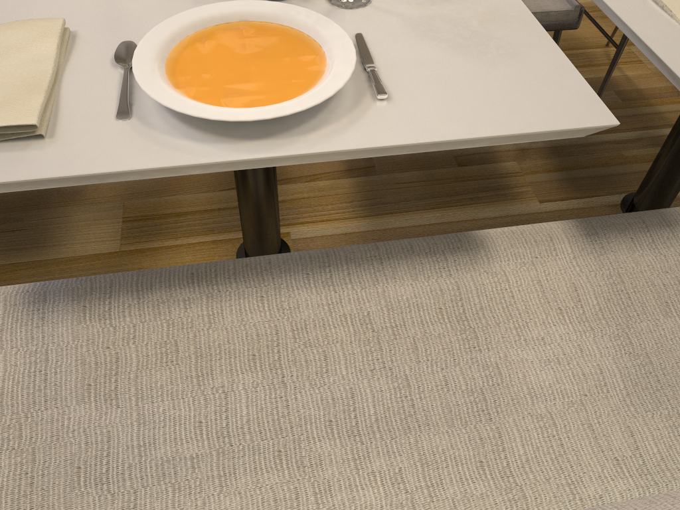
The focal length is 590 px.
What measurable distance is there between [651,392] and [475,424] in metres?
0.28

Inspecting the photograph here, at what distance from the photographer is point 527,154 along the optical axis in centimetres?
195

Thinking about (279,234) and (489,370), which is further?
(279,234)

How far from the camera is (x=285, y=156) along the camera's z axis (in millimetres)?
758

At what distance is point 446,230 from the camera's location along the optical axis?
1.71 meters

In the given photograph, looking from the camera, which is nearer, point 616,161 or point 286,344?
point 286,344

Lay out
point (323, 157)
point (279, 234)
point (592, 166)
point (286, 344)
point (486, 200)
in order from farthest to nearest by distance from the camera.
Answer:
1. point (592, 166)
2. point (486, 200)
3. point (279, 234)
4. point (286, 344)
5. point (323, 157)

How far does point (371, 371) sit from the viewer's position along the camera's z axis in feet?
2.85

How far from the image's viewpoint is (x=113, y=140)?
2.51ft

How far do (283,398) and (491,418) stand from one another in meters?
0.30

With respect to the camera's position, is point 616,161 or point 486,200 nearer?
point 486,200

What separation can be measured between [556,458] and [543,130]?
0.46m

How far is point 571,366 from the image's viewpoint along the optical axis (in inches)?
35.3

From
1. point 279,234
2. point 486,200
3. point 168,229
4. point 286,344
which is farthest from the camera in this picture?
point 486,200

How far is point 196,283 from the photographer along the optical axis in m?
0.92

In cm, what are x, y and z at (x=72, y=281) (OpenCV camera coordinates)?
(-42, 8, 91)

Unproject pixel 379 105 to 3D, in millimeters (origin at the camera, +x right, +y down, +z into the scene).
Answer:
(56, -176, 834)

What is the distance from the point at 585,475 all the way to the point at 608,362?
0.59ft

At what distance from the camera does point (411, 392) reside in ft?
2.82

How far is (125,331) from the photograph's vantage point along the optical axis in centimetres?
87

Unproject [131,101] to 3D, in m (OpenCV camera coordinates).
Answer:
(-0.29, -0.18, 0.82)

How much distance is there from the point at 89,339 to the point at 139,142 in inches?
12.2

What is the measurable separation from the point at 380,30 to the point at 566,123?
1.13 feet
